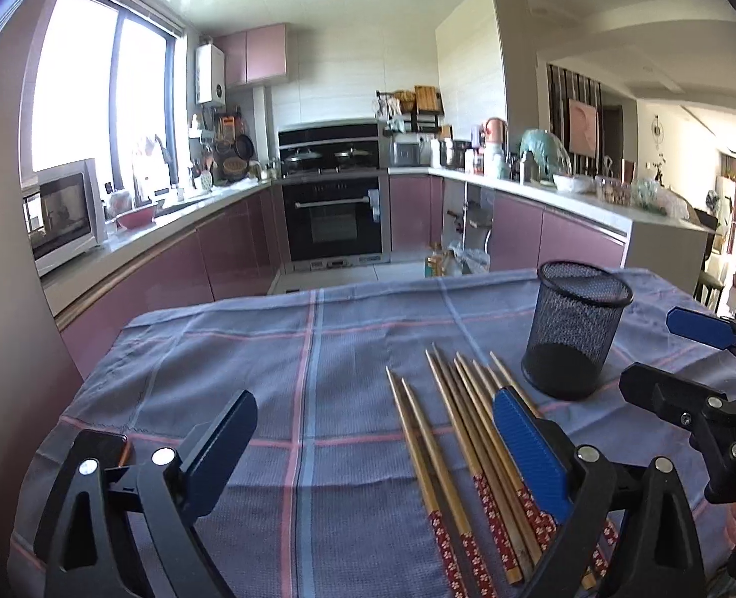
Prompt: Tell me which of the spot at (301, 513) and the spot at (435, 416) sits nearer to the lens.
Response: the spot at (301, 513)

Prompt: Measure the straight-line distance from the spot at (509, 134) to the spot at (122, 357).
Response: about 78.3 inches

Prompt: As seen in the photo, which lies farther from the camera: the spot at (122, 357) or the spot at (272, 113)?
Response: the spot at (272, 113)

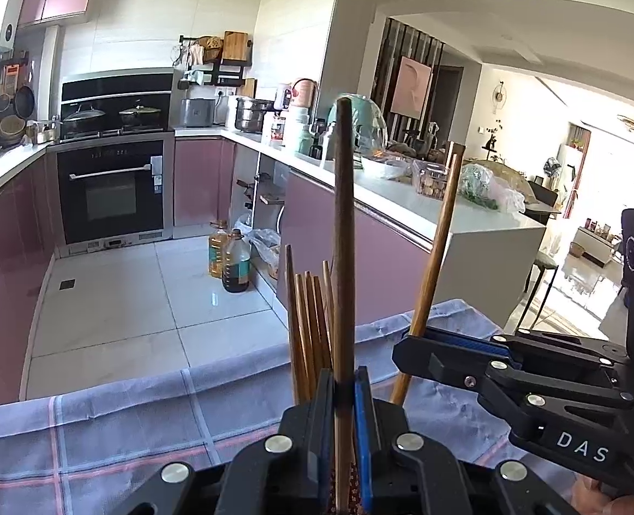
Prompt: Tell me which of the spot at (482, 87) and the spot at (173, 225) sits nearer to the lens.
Response: the spot at (173, 225)

Prompt: Measure the straight-line distance from the spot at (173, 225) to the spot at (279, 240).
Response: about 39.7 inches

Prompt: As seen in the photo, which lies farther from the camera: the spot at (512, 201) or the spot at (610, 257)?
Response: the spot at (610, 257)

